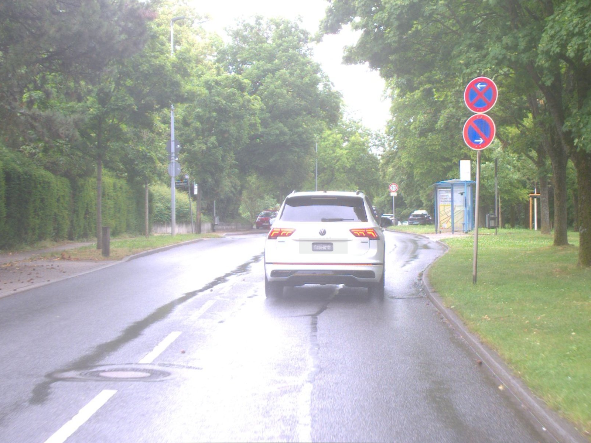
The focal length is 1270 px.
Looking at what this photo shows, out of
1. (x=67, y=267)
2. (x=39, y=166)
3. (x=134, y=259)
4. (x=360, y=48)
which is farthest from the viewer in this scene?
(x=39, y=166)

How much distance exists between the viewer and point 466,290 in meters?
18.8

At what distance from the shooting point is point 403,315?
16493 mm

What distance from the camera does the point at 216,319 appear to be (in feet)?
51.1

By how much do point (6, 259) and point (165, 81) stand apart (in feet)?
29.8

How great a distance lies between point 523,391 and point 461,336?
13.3ft

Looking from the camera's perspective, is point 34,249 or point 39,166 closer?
point 34,249

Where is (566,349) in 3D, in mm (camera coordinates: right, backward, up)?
(2490, -11685, -1165)

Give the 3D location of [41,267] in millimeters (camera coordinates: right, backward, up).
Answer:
(-5145, -25639, -935)

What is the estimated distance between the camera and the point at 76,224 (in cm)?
4054

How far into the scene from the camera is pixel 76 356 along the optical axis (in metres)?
12.2

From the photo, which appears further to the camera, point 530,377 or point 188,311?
point 188,311

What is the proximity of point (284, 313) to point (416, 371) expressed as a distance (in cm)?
688

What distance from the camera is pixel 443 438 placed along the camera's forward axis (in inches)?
320

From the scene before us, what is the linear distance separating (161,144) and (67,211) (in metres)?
5.59

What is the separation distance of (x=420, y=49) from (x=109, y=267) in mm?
7973

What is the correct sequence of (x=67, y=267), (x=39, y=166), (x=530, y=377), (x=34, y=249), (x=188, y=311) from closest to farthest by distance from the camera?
(x=530, y=377), (x=188, y=311), (x=67, y=267), (x=34, y=249), (x=39, y=166)

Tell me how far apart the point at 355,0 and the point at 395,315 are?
37.2ft

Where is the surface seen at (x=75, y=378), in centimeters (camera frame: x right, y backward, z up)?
(-182, -1045, -130)

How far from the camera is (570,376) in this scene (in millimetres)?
9787

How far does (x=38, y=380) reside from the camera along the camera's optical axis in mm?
10438

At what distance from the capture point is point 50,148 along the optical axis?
35.3m

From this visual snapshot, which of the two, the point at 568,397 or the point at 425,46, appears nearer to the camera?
the point at 568,397
